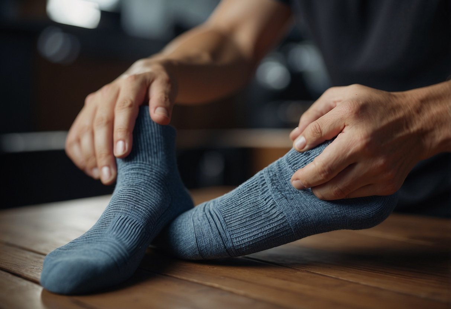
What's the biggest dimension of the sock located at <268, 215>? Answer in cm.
25 cm.
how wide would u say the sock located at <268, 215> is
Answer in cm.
8 cm.
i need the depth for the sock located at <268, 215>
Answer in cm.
70 cm.
